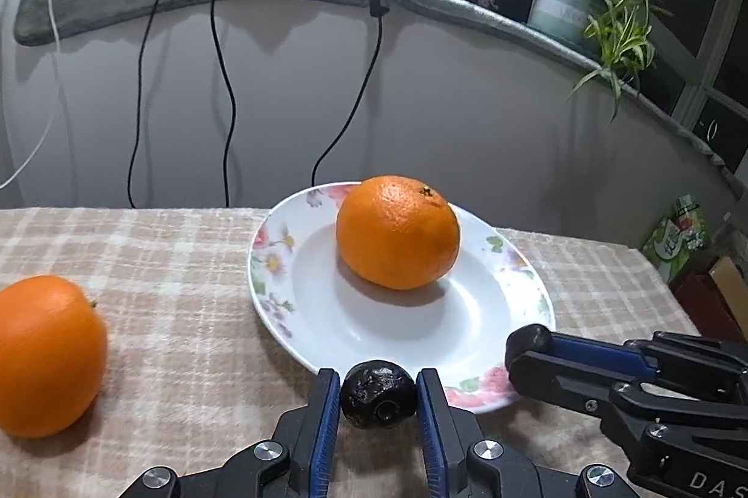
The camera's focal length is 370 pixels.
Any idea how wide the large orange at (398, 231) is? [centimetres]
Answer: 7.2 cm
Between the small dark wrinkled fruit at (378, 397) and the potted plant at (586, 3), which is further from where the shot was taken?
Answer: the potted plant
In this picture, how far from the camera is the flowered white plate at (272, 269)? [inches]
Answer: 7.2 in
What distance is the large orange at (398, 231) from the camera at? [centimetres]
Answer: 19.1 cm
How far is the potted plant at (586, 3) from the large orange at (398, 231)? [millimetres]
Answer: 498 mm
